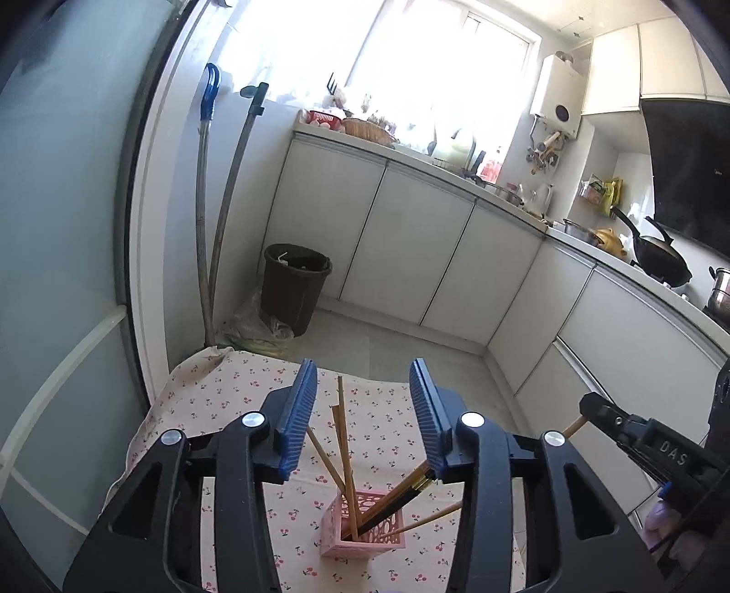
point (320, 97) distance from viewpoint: 111.0cm
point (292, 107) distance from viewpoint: 84.8cm
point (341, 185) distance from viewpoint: 107.2cm
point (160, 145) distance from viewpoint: 21.6cm
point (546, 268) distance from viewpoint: 107.4cm
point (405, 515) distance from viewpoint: 33.4cm
